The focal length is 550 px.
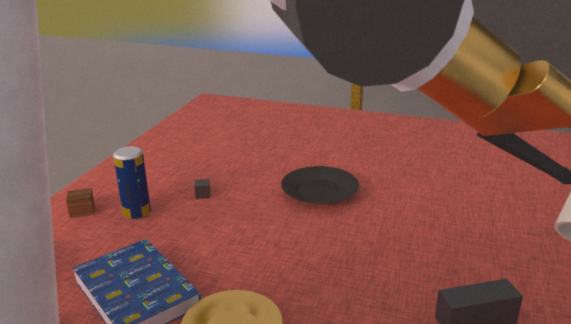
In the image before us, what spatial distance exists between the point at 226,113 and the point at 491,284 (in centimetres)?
95.2

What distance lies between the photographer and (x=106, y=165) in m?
1.273

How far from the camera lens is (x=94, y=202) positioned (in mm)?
1109

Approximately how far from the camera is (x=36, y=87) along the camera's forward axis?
328 mm

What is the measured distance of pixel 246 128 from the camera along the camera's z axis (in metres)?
1.459

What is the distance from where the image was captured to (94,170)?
4.102 ft

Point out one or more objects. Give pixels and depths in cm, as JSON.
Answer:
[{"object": "block", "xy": [202, 189], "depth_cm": 111.9}]

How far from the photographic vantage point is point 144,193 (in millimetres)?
1047

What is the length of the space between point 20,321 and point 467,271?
716mm

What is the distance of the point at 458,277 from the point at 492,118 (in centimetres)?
53.0

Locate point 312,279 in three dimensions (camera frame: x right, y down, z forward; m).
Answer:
(0.044, 0.190, 0.889)

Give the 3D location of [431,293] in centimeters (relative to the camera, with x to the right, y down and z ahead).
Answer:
(22.8, 20.6, 85.2)

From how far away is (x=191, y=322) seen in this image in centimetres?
78.9

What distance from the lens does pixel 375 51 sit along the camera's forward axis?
1.070ft
